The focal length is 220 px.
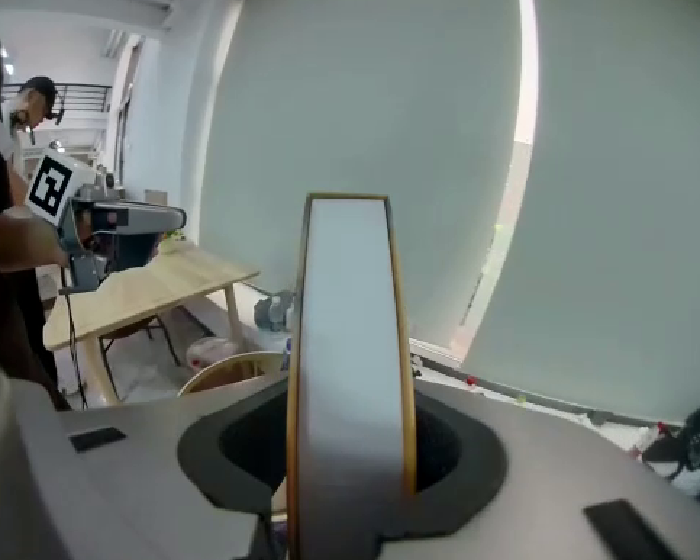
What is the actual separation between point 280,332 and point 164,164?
1566 millimetres

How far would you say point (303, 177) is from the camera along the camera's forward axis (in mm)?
941

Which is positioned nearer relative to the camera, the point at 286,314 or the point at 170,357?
the point at 286,314

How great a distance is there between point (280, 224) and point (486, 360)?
3.664ft

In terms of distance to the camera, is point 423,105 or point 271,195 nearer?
point 423,105

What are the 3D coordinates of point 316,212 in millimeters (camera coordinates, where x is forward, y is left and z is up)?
(97, 15, 31)

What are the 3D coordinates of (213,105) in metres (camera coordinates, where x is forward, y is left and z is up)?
(1.069, 0.912, 1.162)

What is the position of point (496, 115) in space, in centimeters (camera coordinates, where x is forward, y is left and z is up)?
(54.3, -49.4, 54.3)

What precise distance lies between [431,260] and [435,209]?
192 millimetres

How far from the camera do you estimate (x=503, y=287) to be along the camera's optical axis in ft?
2.203

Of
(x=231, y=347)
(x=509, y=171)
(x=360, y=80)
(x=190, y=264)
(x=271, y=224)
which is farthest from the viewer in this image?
(x=271, y=224)

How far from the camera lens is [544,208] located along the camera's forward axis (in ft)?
1.780

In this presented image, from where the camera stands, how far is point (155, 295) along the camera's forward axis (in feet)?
1.831

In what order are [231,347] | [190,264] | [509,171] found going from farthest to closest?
[231,347] > [190,264] > [509,171]

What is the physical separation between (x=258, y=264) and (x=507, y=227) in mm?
1229

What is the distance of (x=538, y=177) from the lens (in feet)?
1.722

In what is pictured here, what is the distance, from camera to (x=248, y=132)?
3.290ft

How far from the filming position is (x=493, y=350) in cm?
73.7

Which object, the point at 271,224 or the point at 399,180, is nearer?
the point at 399,180

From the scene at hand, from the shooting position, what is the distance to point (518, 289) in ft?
2.130

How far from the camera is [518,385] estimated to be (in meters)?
0.720

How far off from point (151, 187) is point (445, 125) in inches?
89.57

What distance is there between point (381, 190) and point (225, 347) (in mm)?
1013
